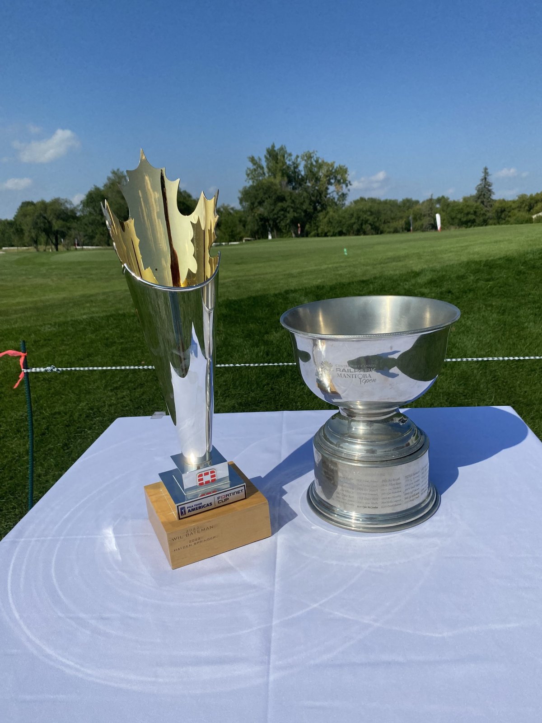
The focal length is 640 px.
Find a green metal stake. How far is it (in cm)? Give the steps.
Position in the image: (30, 430)
Edges: (24, 340), (31, 508)
Size in the image = sqrt((31 - 24)^2 + (508 - 340)^2) = 168 px
Actual size ≈ 39.7 cm
Depth = focal length * actual size / size in the image = 640 * 39.7 / 168 = 151.2 cm
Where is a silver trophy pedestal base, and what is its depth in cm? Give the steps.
Position in the image: (371, 473)
Edges: (314, 442), (436, 507)
Size in the image = sqrt((436 - 314)^2 + (507 - 442)^2) = 138 px
Actual size ≈ 19.4 cm
Depth = focal length * actual size / size in the image = 640 * 19.4 / 138 = 90.0 cm
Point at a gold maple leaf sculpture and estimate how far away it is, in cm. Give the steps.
Position in the image: (162, 230)
Edges: (126, 171), (197, 284)
Size in the image = sqrt((197 - 126)^2 + (284 - 171)^2) = 133 px
Actual size ≈ 17.5 cm
Depth = focal length * actual size / size in the image = 640 * 17.5 / 133 = 84.2 cm
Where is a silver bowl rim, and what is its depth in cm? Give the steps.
Position in the image: (377, 335)
Edges: (282, 323), (460, 316)
Size in the image = sqrt((460 - 282)^2 + (323 - 316)^2) = 178 px
Actual size ≈ 22.6 cm
Depth = focal length * actual size / size in the image = 640 * 22.6 / 178 = 81.3 cm
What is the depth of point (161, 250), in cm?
85.4
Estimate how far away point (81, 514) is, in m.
0.97
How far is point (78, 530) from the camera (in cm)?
93.1
